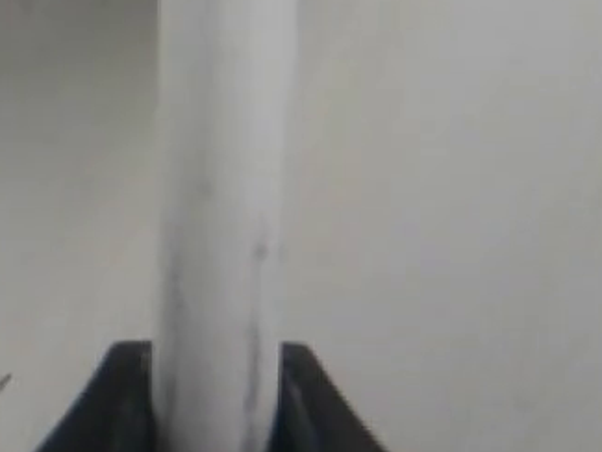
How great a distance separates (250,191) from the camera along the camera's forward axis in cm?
8.5

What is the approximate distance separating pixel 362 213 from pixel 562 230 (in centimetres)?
6.5

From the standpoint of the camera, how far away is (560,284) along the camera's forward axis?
0.981 ft

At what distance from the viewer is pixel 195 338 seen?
0.088 metres

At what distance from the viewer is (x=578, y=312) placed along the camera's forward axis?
0.301 metres

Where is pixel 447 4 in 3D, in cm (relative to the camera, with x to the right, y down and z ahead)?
(4.5, -6.8, 28.4)

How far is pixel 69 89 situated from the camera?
25.7cm

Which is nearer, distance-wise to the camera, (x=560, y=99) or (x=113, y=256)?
(x=113, y=256)

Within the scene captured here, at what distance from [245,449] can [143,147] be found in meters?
0.181

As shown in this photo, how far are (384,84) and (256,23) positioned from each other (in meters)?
0.204

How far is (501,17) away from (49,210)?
0.151 m

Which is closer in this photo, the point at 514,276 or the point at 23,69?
the point at 23,69

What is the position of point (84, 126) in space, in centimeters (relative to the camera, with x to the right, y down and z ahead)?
(-6.3, -2.9, 25.8)

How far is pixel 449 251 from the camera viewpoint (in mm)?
289

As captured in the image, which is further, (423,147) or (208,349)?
(423,147)

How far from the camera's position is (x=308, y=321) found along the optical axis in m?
0.279

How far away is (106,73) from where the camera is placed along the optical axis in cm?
25.9

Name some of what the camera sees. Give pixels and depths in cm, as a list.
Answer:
- stick (232, 41): 8.0 cm
